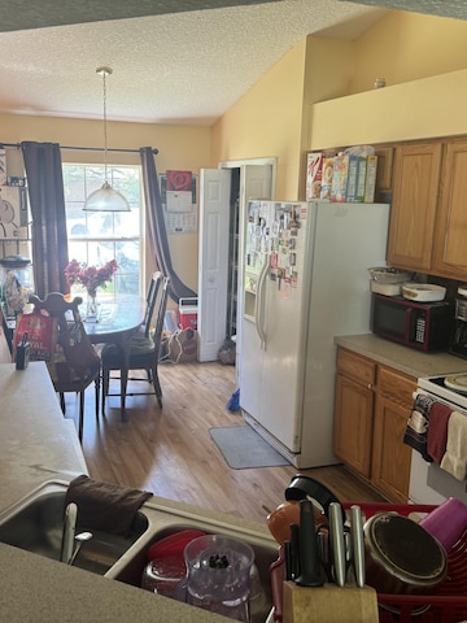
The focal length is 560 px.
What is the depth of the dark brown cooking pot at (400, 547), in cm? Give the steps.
Edges: (364, 555), (447, 555)
Real size parallel to the image plane: about 12.6 cm
Size in the image = 447 - 364 = 83 px
Depth = focal length * real size / size in the image = 560 * 12.6 / 83 = 85.0 cm
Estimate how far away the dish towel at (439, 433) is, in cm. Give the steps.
Edges: (443, 403), (432, 462)
Real size parallel to the image plane: about 26.7 cm
Size in the image = sqrt((443 - 432)^2 + (462 - 403)^2) = 60 px
Depth = focal length * real size / size in the image = 560 * 26.7 / 60 = 249.2 cm
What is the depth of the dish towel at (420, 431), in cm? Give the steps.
Edges: (427, 394), (426, 461)
Real size parallel to the image plane: about 31.2 cm
Size in the image = sqrt((427 - 426)^2 + (461 - 394)^2) = 67 px
Depth = focal length * real size / size in the image = 560 * 31.2 / 67 = 260.8 cm
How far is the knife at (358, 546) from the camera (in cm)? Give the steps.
Edges: (356, 505), (358, 587)
Real size parallel to the image plane: about 10.8 cm
Size in the image = sqrt((358 - 356)^2 + (587 - 505)^2) = 82 px
Depth = focal length * real size / size in the image = 560 * 10.8 / 82 = 73.8 cm
